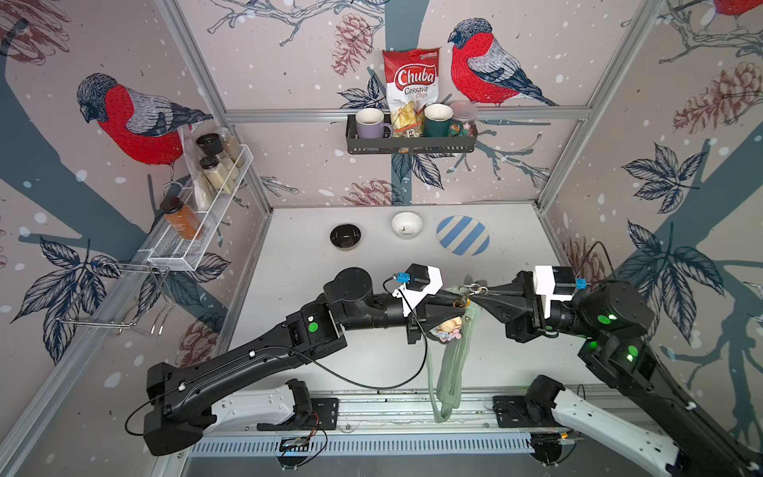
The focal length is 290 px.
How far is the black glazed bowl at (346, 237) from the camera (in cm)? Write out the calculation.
Endpoints: (330, 237), (361, 237)
True size ≈ 11.5 cm
Size in the image = 361 − 330 = 31 px
Distance from the camera = focal length × true size / size in the image = 290 × 11.5 / 31 = 107.6 cm
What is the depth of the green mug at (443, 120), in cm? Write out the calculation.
Endpoints: (443, 103), (443, 136)
True size ≈ 9.8 cm
Size in the image = 136 − 103 = 33 px
Distance from the camera = focal length × true size / size in the image = 290 × 9.8 / 33 = 86.1 cm
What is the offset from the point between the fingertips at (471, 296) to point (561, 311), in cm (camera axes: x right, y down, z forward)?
13.5, 1.9, -1.9
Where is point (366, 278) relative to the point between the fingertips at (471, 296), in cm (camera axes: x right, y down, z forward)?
-16.5, -3.6, -3.9
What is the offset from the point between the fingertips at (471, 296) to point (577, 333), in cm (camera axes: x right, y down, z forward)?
16.5, 5.5, -1.1
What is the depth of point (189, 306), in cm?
81.8
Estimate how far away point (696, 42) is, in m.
0.635
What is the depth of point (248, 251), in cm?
114.6
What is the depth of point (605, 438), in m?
0.553
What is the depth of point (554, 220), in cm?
122.2
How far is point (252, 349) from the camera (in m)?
0.431
